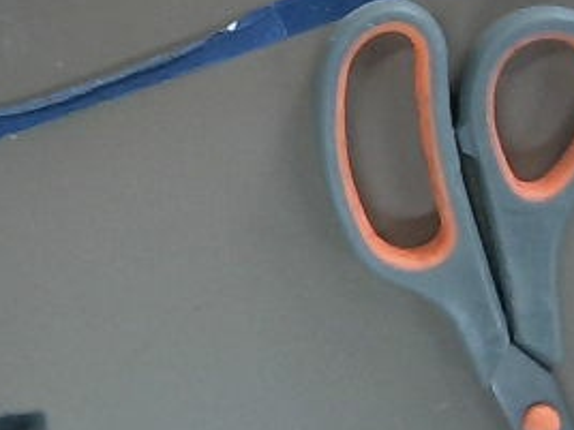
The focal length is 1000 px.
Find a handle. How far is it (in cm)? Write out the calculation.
Position in the image: (444, 268)
Edges: (337, 211), (463, 184)
Size in the image = sqrt((463 - 337)**2 + (211 - 184)**2) = 129 px
Actual size ~ 3.3 cm
Distance = focal length * actual size / size in the image = 1000 * 3.3 / 129 = 25.6 cm
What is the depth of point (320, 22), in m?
0.251
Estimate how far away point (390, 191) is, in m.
0.259
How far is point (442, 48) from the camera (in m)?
0.250
